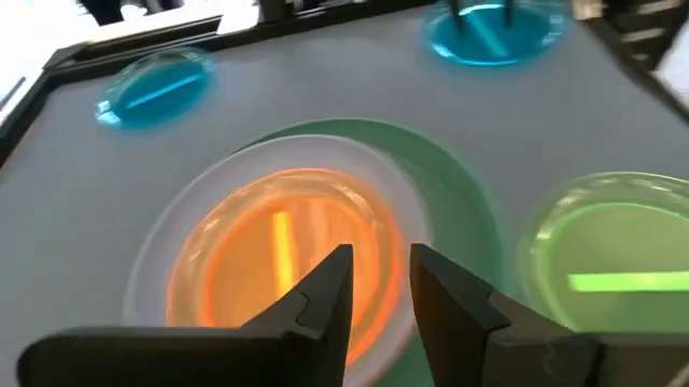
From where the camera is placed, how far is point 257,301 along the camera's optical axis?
9.26 inches

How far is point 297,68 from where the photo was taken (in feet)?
1.428

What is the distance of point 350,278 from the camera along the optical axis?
8.5 cm

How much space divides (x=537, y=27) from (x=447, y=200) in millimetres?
274

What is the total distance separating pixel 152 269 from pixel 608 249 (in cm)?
31.4

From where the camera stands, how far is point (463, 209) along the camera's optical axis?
9.56 inches

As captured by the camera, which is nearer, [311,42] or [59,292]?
[59,292]

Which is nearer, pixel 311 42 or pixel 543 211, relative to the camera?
pixel 543 211

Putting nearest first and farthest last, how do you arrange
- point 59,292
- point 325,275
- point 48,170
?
1. point 325,275
2. point 59,292
3. point 48,170

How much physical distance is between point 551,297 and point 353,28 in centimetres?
39.8

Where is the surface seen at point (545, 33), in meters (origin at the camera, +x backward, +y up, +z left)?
(-0.378, 0.179, -0.216)

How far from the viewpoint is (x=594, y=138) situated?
0.293 m

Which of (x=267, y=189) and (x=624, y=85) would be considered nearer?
(x=267, y=189)

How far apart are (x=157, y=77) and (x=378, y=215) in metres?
0.400

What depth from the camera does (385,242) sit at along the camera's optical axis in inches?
8.66

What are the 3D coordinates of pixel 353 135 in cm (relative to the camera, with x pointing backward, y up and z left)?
(-29.4, 5.2, -0.5)

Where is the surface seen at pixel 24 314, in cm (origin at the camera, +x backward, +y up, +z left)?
(-29.8, -10.1, 27.9)

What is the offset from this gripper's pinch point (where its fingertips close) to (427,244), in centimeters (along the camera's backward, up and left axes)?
(-9.2, -0.8, -3.6)

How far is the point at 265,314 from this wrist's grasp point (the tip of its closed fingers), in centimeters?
5.3

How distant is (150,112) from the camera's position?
43.6cm

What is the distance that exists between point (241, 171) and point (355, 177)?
89 millimetres

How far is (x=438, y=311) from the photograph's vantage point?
8.0 cm

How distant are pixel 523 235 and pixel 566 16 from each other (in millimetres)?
300

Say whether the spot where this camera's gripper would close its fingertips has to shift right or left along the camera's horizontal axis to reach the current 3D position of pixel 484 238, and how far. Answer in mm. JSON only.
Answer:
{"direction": "right", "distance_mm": 78}

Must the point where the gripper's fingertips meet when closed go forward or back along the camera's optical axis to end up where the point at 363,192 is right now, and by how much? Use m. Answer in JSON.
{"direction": "forward", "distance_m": 0.132}

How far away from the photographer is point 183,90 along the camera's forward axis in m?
0.447

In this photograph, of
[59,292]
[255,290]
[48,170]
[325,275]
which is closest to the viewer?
[325,275]
